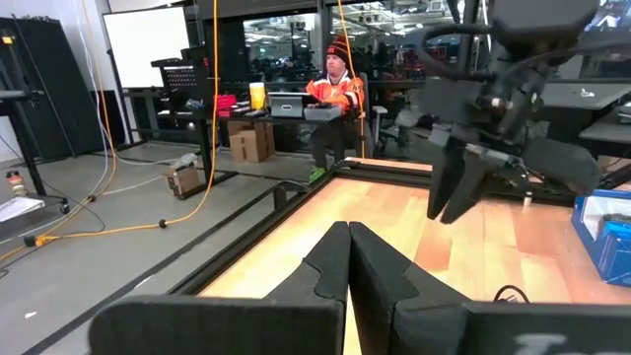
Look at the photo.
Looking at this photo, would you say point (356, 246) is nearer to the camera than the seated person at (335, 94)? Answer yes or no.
Yes.
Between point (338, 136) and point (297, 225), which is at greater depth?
That's point (338, 136).
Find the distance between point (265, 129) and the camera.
Close to 3.6 m.
